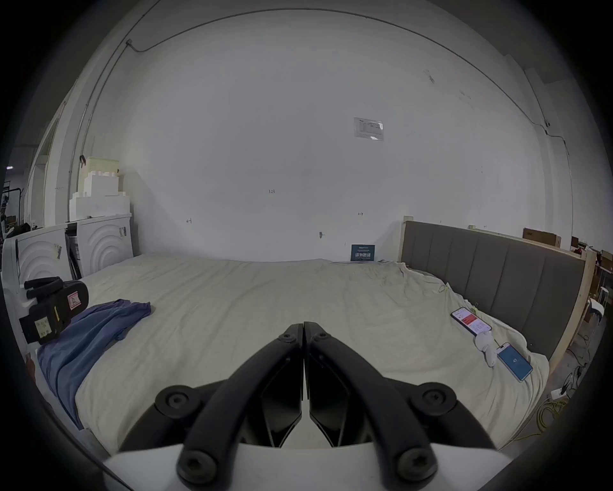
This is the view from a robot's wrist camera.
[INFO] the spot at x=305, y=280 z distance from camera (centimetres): 84.8
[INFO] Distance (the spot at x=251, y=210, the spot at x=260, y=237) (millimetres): 197
